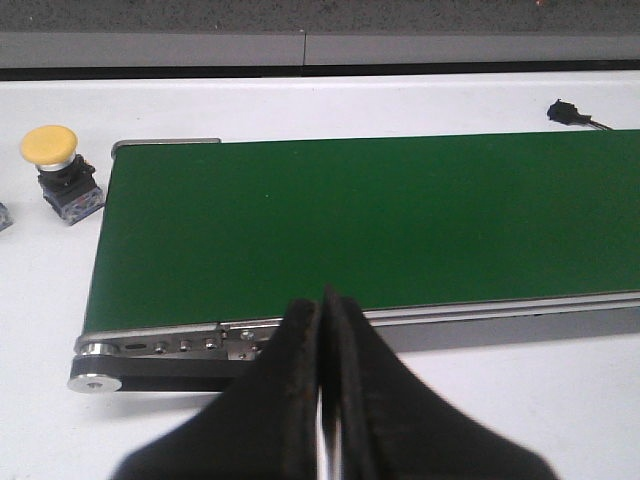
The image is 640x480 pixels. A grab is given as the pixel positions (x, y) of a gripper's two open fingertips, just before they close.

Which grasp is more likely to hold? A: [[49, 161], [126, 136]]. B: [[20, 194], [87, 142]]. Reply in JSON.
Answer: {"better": "B", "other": "finger_hits_object"}

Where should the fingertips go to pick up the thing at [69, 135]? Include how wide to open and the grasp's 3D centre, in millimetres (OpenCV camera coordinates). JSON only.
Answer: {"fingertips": [[20, 185], [101, 155]], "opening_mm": 60, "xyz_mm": [-198, -37, 379]}

